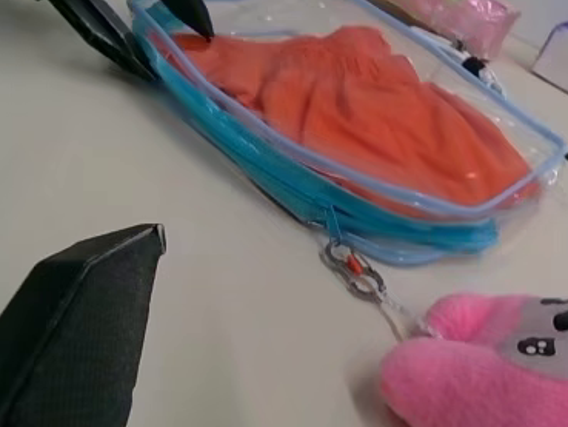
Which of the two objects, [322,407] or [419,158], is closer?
[322,407]

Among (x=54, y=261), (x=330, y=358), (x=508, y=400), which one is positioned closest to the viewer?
(x=54, y=261)

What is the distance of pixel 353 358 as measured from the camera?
233mm

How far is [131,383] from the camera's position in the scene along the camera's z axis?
0.089 metres

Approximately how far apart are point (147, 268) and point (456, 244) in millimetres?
221

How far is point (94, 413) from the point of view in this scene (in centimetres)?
7.4

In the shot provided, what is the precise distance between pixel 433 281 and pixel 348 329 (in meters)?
0.064

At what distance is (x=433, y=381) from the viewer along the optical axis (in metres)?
0.190

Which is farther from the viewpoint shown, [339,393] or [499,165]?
[499,165]

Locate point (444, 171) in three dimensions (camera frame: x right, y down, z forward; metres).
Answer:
(0.087, -0.023, 0.327)

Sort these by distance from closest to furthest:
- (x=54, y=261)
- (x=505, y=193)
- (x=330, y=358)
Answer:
(x=54, y=261)
(x=330, y=358)
(x=505, y=193)

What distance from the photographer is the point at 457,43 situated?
2.182ft

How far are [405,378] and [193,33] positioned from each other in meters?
0.269

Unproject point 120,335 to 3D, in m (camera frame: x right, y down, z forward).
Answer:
(-0.022, 0.017, 0.085)

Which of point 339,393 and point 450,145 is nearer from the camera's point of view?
point 339,393

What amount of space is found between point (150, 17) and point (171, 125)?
0.211 ft

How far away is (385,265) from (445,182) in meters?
0.065

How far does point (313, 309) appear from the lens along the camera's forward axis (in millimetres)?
253

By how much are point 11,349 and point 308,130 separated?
265mm

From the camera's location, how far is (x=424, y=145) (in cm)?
34.2

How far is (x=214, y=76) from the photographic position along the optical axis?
349mm

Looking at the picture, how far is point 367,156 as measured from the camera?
0.319 m

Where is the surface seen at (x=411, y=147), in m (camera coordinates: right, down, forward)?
(0.072, -0.037, 0.338)
